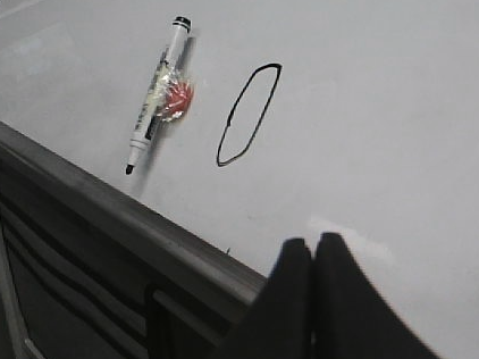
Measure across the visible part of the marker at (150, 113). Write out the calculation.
Real size ≈ 13.7 cm
Endpoints: (128, 174), (185, 19)
Size in the image = sqrt((185 - 128)^2 + (174 - 19)^2) = 165 px
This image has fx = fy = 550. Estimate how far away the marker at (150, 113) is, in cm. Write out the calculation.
Depth = focal length * real size / size in the image = 550 * 13.7 / 165 = 45.7 cm
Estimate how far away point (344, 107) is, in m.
0.36
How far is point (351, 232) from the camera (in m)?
0.33
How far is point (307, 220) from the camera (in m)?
0.35
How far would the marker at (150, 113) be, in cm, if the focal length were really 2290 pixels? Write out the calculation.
Depth = focal length * real size / size in the image = 2290 * 13.7 / 165 = 190.1 cm
